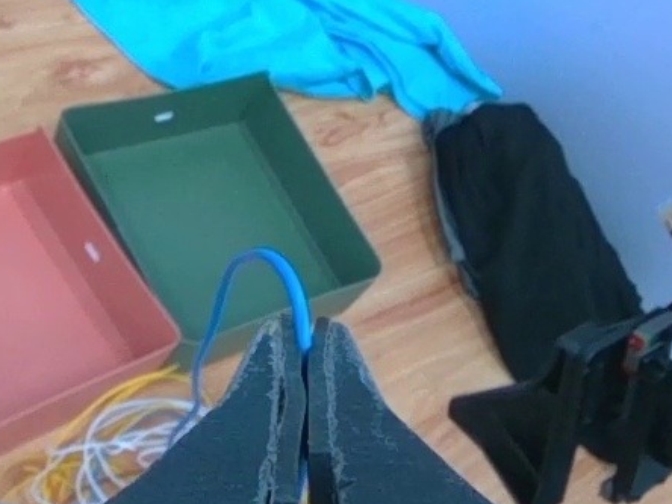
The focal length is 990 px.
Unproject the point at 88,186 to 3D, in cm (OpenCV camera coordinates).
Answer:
(-17.5, -4.6, 69.0)

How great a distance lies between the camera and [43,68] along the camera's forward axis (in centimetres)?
78.2

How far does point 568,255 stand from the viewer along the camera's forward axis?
85.3 cm

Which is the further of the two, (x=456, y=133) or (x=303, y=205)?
(x=456, y=133)

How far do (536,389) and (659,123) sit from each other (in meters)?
0.521

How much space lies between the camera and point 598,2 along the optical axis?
90.2cm

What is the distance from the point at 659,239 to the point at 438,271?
0.757 ft

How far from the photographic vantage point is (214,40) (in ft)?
2.798

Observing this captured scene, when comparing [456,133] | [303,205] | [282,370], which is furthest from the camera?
[456,133]

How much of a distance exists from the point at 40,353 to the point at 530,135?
19.58 inches

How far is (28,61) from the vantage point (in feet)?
2.565

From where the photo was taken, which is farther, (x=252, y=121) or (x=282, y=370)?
(x=252, y=121)

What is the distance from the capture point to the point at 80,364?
66.5 cm

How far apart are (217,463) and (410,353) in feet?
2.319

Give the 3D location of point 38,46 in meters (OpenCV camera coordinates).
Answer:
(-0.244, -0.169, 0.794)

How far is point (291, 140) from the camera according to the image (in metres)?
0.798

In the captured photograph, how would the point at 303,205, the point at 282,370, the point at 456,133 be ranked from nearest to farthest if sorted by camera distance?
the point at 282,370, the point at 303,205, the point at 456,133

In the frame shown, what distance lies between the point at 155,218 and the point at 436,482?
684 millimetres

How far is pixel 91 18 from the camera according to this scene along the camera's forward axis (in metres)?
0.833

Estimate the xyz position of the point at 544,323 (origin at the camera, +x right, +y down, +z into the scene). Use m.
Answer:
(0.174, 0.059, 0.831)

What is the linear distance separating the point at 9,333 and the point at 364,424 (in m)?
0.597

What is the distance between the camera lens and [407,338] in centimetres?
79.8
